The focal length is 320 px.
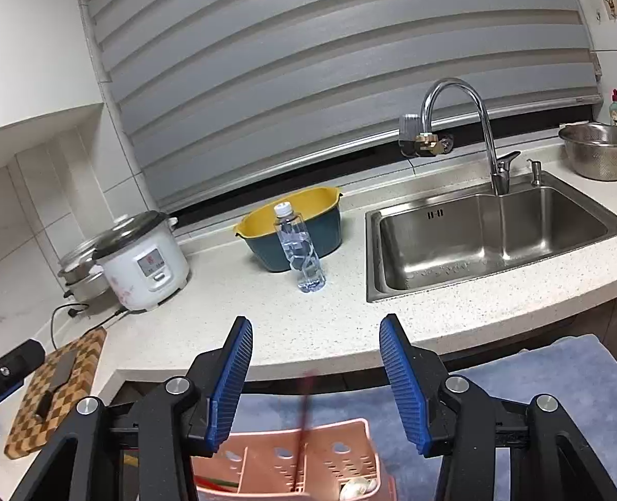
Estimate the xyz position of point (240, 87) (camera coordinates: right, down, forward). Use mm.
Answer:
(-211, -501, 875)

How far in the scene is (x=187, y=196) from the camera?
42.46 inches

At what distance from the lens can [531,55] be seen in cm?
66.8

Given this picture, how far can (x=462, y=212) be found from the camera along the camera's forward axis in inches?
32.29

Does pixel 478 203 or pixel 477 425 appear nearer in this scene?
pixel 477 425

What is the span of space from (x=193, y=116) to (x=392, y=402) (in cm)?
98.2

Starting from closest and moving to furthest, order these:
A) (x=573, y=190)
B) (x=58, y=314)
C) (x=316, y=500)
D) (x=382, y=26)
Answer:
(x=316, y=500)
(x=573, y=190)
(x=382, y=26)
(x=58, y=314)

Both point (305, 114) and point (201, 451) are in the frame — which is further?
point (305, 114)

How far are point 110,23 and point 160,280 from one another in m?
0.984

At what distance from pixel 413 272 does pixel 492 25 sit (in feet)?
2.670

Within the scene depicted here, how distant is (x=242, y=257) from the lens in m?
0.920

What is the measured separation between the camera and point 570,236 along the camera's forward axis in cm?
60.8

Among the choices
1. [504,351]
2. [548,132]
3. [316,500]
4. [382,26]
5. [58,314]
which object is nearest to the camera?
[316,500]

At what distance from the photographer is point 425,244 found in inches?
34.48

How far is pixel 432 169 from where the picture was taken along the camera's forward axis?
878mm

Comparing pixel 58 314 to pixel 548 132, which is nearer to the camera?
pixel 548 132

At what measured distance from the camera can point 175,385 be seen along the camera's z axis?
7.6 centimetres

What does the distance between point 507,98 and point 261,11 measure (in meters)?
0.797

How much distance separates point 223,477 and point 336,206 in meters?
0.580

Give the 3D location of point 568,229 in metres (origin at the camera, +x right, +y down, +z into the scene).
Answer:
(0.667, -0.050, 0.615)

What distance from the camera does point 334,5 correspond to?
0.719 metres

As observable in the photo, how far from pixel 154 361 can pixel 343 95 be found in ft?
2.788

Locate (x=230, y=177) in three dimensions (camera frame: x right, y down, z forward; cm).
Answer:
(-26.2, -24.3, 102.8)
